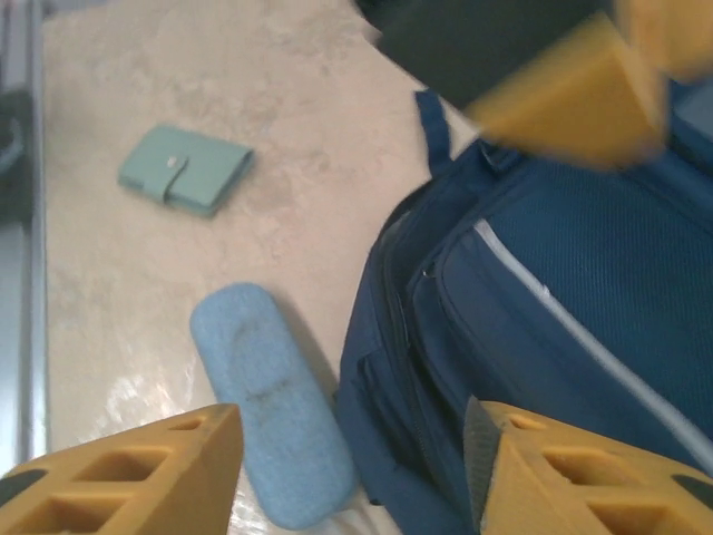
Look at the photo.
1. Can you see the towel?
No
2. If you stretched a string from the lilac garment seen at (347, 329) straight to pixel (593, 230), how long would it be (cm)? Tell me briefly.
I can't see the lilac garment here.
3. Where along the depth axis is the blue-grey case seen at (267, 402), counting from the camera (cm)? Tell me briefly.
That's 25.9 cm.
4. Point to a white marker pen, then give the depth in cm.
The camera can't see the white marker pen from here.
